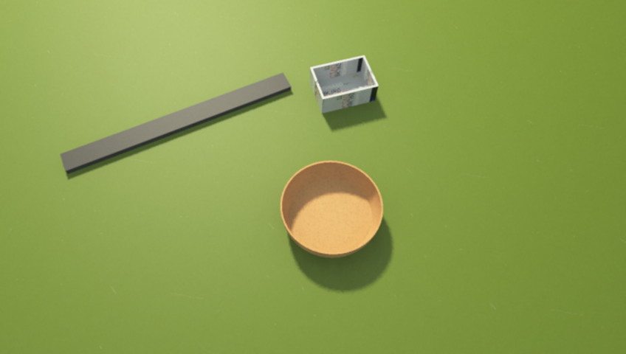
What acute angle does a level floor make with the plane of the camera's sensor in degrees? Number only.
28

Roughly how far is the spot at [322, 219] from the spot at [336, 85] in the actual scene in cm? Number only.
19

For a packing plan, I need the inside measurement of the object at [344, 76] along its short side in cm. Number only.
5

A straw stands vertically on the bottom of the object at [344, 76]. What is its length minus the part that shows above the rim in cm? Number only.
3

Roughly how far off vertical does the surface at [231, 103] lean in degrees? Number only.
89

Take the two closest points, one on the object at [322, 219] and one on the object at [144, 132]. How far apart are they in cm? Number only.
13

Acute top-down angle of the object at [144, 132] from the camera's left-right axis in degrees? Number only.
26

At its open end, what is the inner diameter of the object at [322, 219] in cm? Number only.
11

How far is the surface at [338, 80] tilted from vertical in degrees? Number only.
88

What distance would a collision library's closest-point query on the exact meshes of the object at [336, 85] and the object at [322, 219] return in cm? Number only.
9

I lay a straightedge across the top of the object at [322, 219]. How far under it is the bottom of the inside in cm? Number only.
3

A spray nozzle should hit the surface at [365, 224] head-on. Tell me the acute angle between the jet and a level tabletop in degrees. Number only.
90

